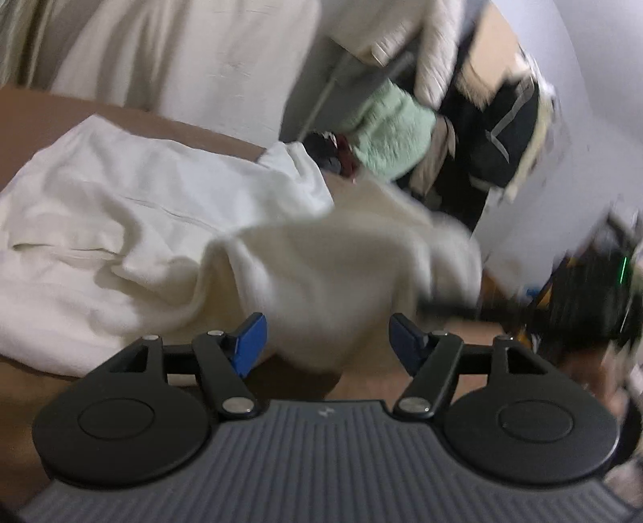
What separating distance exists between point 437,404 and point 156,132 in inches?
28.30

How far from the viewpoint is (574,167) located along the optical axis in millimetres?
2218

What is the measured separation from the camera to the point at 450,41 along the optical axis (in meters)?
0.85

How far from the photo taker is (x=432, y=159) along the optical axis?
159.4 centimetres

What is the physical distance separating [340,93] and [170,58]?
805 millimetres

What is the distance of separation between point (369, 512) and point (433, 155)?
5.871ft

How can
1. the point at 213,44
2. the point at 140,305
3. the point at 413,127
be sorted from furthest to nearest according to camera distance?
the point at 413,127 > the point at 213,44 > the point at 140,305

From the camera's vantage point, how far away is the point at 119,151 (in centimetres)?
39.8

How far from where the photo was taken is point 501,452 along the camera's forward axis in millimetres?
44

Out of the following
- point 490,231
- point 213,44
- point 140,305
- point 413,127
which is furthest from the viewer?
point 490,231

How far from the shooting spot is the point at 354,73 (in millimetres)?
1147

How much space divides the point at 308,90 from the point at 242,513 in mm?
1448

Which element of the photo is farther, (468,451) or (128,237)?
(128,237)

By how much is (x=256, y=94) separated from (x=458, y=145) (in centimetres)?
120.2

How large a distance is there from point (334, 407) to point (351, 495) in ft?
0.08

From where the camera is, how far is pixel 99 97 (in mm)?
668

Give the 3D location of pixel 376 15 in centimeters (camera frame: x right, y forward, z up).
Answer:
(23.3, 99.9, 109.1)

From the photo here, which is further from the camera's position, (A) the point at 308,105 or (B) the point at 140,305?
(A) the point at 308,105

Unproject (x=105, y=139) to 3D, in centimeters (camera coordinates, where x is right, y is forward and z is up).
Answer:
(-39.1, 39.7, 21.5)

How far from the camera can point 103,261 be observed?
256 millimetres

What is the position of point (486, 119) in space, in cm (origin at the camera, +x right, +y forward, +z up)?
(90.9, 138.2, 79.2)

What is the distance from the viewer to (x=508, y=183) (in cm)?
150.1

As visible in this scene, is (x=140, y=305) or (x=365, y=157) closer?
(x=140, y=305)
